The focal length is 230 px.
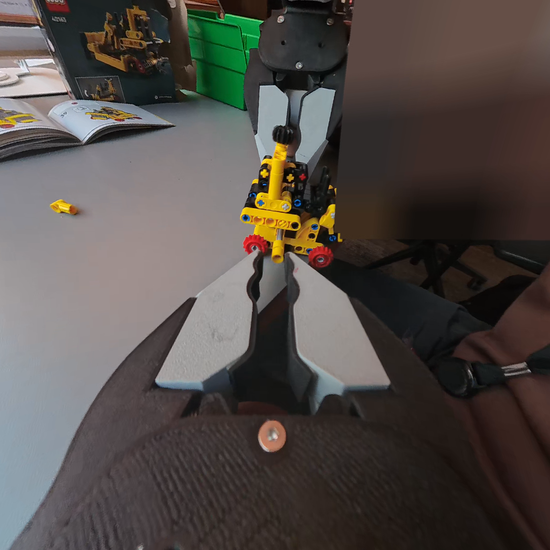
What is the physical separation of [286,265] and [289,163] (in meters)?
0.076

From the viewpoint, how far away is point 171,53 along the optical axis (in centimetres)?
35.9

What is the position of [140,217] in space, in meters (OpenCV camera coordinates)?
(-0.110, -0.047, 0.190)

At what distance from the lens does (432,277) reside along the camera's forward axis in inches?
31.02

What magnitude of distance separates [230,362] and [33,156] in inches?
12.47

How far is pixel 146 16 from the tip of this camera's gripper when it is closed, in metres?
0.394

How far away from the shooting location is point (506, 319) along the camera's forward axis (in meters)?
0.233

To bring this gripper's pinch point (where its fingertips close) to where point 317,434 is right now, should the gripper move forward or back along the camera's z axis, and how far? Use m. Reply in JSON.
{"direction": "back", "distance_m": 0.102}

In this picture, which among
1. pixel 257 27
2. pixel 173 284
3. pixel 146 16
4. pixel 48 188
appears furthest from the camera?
pixel 257 27

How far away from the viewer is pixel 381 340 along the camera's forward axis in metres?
0.077

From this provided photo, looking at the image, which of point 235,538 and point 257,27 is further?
point 257,27

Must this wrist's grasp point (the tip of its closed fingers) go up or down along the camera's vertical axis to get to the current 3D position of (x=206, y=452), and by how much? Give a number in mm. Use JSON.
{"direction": "down", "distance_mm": 51}

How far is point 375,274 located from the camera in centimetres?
38.7

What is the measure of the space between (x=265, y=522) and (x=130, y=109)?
0.452m

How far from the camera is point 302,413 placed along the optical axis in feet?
0.445

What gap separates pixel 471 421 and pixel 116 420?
235 millimetres

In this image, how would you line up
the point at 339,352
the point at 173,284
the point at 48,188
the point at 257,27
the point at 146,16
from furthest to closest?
the point at 257,27 → the point at 146,16 → the point at 48,188 → the point at 173,284 → the point at 339,352

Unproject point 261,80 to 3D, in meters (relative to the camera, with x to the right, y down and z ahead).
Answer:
(-0.011, -0.163, 0.194)

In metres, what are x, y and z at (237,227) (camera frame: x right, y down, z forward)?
(-0.032, -0.040, 0.195)

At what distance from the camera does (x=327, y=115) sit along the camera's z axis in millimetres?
189

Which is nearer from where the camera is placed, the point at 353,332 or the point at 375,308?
the point at 353,332

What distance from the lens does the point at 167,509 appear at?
40 mm

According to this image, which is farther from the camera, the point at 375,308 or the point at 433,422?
the point at 375,308

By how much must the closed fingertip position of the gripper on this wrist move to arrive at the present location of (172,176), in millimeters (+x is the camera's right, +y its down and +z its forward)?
(-106, -86, 85)

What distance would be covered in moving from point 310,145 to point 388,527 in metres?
0.213

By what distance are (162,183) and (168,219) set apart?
0.060 m

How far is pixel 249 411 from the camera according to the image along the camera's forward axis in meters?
0.115
